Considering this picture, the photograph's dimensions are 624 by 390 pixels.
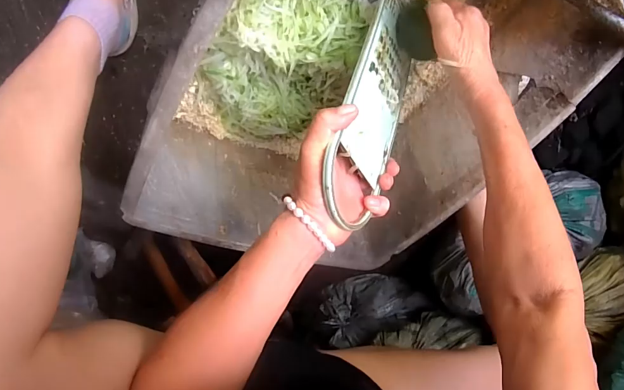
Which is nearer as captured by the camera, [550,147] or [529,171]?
[529,171]

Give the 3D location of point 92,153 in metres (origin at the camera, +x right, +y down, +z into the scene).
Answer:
(-0.351, -0.052, 0.546)

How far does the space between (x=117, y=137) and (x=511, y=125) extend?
51.2cm

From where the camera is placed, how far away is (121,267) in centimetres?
80.7

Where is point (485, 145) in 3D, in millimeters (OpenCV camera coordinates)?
(152, -41, 317)

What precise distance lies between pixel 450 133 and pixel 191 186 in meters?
0.331

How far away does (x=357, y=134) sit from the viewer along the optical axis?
33.2cm

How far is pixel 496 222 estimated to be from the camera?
0.304m

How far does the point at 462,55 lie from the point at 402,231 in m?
0.274

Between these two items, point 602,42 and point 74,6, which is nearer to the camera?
point 74,6

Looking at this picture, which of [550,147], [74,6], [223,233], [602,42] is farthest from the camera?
[550,147]

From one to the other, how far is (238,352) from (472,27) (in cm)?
34.3

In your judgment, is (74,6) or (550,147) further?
(550,147)

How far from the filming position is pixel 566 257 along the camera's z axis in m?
0.263

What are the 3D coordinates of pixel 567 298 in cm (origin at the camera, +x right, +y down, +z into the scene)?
(19.2, 8.8, 24.5)

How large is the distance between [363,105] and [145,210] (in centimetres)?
25.5

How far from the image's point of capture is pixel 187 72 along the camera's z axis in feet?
0.839

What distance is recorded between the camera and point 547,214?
0.278 metres

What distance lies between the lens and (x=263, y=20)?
0.373 meters

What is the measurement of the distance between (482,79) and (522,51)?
0.492 feet

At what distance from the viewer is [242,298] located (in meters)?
0.290

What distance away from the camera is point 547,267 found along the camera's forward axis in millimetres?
264

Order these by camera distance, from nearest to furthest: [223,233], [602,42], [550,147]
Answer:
[602,42]
[223,233]
[550,147]
